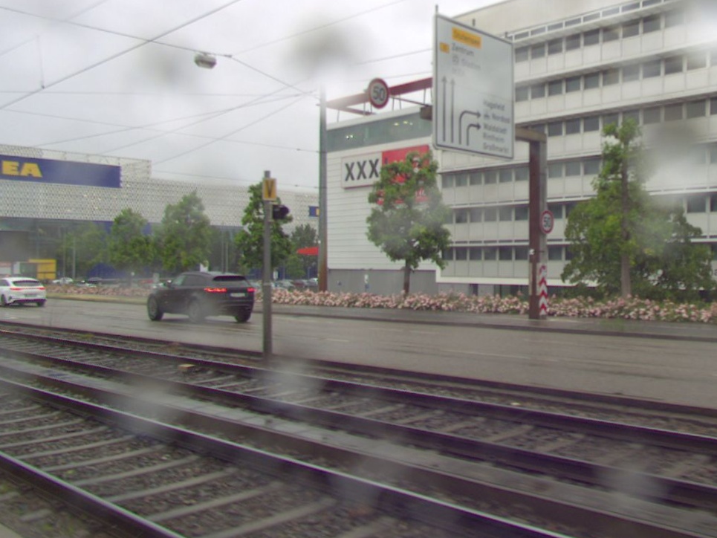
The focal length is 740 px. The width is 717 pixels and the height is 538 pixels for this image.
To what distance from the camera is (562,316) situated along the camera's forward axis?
24764 millimetres

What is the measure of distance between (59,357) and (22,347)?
276cm

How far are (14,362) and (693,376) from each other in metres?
12.9

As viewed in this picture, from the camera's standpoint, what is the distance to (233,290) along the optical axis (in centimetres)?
2451

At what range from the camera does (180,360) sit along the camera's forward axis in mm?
14080

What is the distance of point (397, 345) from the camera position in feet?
56.2

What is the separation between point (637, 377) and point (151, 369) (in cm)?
835

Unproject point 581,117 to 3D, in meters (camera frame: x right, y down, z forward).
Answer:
(17.96, -11.85, 57.50)

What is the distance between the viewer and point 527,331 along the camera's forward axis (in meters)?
21.3

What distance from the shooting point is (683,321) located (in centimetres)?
2110

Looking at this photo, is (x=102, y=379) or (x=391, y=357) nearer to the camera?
(x=102, y=379)

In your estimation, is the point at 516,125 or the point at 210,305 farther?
the point at 210,305

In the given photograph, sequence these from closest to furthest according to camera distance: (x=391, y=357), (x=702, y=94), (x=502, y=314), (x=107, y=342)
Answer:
(x=391, y=357) → (x=107, y=342) → (x=502, y=314) → (x=702, y=94)

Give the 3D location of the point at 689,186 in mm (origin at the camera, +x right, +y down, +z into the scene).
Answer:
(24065, -5846, 51000)

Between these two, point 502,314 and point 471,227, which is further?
point 471,227

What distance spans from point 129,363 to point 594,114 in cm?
4883

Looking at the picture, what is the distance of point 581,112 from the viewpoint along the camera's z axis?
58304 mm

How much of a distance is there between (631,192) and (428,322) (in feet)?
26.6

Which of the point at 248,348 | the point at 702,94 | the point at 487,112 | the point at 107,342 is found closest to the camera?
the point at 248,348

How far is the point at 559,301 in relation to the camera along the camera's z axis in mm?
25321

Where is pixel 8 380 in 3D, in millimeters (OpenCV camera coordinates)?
(-5541, 1738, 12937)

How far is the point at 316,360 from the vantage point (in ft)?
42.9

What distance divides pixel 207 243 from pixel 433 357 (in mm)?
40285
